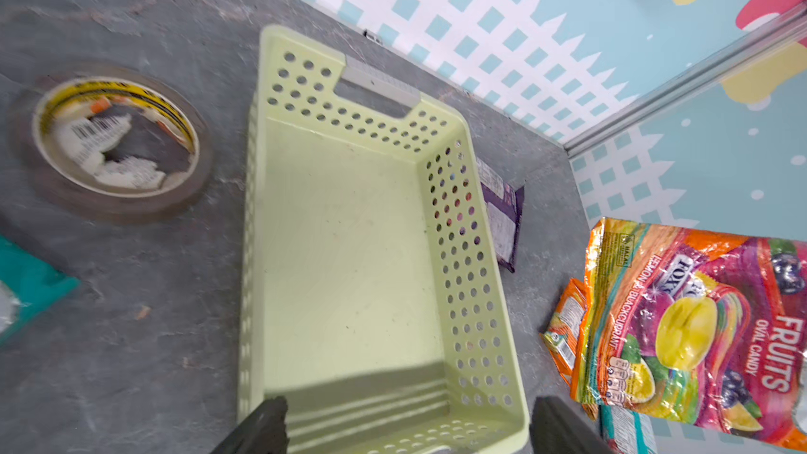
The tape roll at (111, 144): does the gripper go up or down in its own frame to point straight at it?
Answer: up
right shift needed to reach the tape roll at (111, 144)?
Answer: nope
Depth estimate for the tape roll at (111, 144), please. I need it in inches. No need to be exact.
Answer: 8
